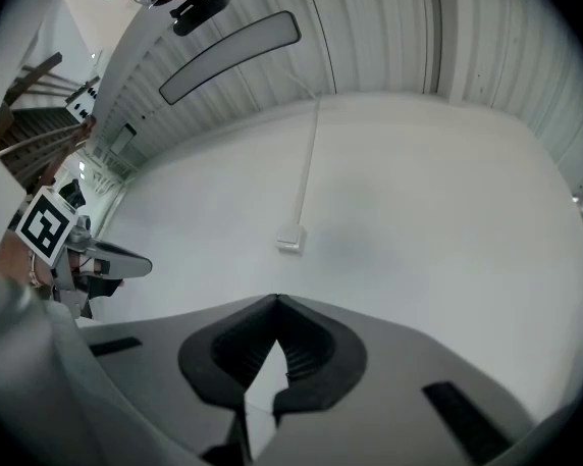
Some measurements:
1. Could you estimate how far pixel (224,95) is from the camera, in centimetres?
about 108.3 centimetres
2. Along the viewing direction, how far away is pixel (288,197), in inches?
about 25.3 inches
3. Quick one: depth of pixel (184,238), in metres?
about 0.724 metres
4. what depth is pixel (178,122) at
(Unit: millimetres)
about 1299 millimetres
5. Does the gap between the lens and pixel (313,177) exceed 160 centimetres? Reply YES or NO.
NO
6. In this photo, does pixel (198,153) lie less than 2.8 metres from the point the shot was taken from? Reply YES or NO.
YES
